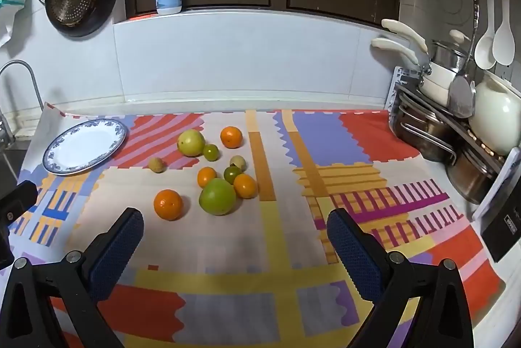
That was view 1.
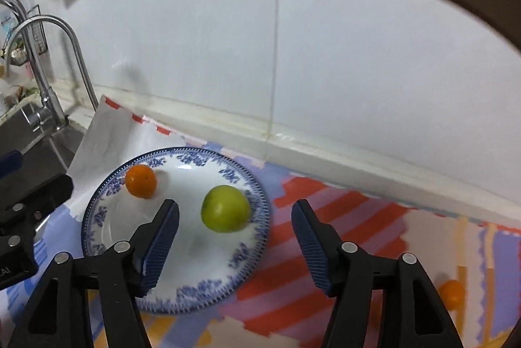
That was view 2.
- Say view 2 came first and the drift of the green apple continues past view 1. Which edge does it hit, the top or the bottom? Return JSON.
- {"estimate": "the top"}
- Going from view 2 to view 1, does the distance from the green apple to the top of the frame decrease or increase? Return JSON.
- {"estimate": "decrease"}
